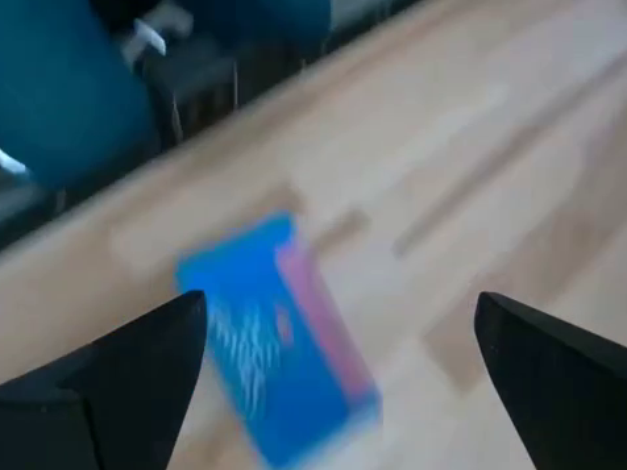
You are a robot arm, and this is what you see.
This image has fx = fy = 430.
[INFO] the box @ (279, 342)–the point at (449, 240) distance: 20 centimeters
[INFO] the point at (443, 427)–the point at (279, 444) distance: 17 centimeters
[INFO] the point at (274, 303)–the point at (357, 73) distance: 24 centimeters
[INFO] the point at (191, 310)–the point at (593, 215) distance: 33 centimeters
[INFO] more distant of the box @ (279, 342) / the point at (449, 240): the point at (449, 240)
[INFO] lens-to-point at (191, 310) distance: 9 centimeters
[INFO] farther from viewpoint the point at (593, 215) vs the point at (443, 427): the point at (593, 215)
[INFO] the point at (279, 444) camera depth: 13 centimeters
